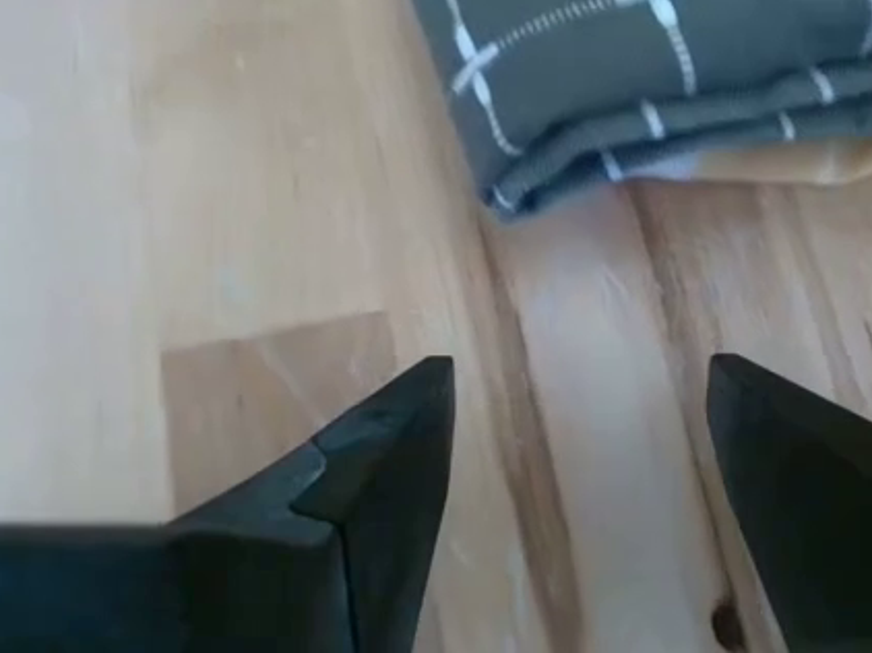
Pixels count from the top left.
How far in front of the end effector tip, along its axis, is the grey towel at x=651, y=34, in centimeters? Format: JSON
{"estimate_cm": 1.9}
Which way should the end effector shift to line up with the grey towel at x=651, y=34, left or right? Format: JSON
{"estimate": "right"}
